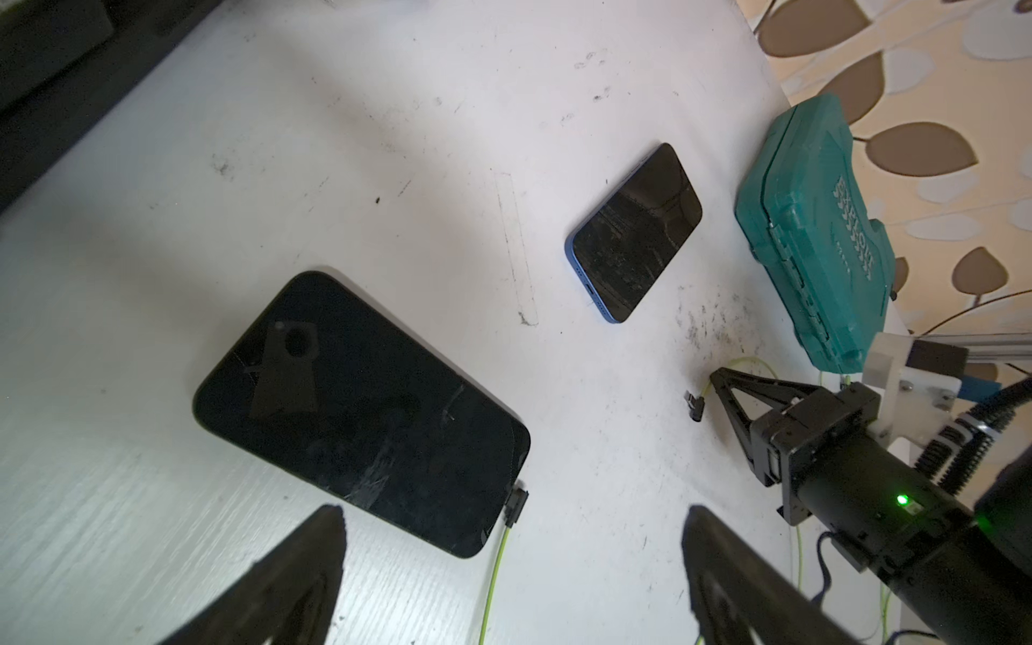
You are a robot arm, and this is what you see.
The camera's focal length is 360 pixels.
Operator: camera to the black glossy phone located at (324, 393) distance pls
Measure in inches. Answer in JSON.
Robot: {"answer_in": 6.2}
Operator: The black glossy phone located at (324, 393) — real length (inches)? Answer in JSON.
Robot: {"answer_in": 5.7}
